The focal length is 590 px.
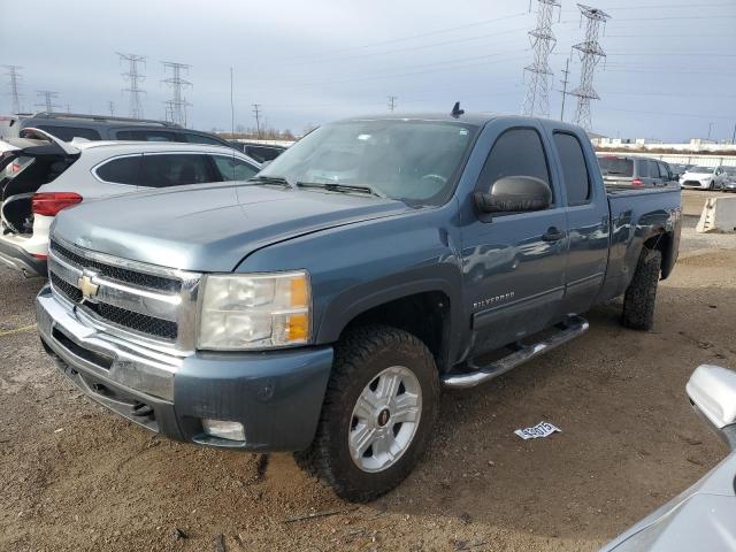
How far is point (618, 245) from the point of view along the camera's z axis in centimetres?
475

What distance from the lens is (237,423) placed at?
237 centimetres

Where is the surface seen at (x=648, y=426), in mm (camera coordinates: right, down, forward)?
(1837, 984, 3891)

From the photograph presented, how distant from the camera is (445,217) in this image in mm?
3072

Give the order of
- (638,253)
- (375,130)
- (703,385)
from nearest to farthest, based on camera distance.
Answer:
(703,385) → (375,130) → (638,253)

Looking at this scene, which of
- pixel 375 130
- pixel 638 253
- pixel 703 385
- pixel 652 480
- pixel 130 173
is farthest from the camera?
pixel 130 173

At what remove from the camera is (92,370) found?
2.62 meters

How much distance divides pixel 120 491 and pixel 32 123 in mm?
8559

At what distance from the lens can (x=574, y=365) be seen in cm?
493

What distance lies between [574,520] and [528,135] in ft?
7.94

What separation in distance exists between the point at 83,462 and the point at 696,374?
9.64 feet

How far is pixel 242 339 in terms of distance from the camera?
7.66 ft

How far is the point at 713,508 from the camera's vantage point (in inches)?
55.9

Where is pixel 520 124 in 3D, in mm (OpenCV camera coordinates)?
(1013, -1006, 3945)

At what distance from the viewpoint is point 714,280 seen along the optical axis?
8633 mm

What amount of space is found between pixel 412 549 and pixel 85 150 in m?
5.35

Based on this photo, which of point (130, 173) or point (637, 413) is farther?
point (130, 173)

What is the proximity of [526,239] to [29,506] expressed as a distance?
9.69 feet

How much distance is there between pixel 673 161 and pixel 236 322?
178ft

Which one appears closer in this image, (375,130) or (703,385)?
(703,385)

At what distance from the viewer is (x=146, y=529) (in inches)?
104

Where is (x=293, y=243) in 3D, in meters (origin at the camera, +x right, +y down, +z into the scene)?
(-0.30, -0.13, 2.44)
